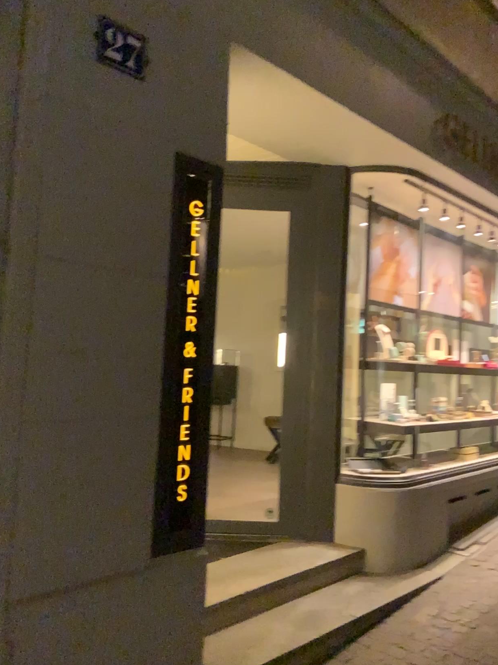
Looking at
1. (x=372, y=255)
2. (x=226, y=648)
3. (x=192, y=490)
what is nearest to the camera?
(x=192, y=490)

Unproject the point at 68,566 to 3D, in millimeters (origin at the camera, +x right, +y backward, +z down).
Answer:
(-557, -2033, 721)

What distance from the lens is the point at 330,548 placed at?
12.9ft

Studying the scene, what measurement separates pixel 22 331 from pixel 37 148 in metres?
0.55

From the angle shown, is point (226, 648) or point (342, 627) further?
point (342, 627)

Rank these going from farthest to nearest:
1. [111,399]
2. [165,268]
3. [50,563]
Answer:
1. [165,268]
2. [111,399]
3. [50,563]

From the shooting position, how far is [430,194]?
14.8ft

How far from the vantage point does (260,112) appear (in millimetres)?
3211

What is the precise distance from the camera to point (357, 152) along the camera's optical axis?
381 cm

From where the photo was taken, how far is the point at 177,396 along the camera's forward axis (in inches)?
93.1

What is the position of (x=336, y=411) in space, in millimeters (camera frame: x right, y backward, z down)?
(565, -4240, 509)

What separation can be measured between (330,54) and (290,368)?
72.5 inches

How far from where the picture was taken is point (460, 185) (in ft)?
14.6

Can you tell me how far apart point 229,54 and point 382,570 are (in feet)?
9.79

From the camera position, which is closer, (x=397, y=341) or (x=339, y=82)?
(x=339, y=82)

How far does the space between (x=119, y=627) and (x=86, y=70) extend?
5.94 feet

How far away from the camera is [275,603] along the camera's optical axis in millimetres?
3258

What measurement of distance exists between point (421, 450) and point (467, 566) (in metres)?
0.94

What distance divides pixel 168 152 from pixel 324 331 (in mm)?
2058

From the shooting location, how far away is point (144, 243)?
7.40 ft

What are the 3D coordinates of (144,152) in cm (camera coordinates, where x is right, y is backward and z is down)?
(-37, -225, -63)

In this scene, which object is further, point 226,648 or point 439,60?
point 439,60

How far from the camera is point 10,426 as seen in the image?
1.89 m
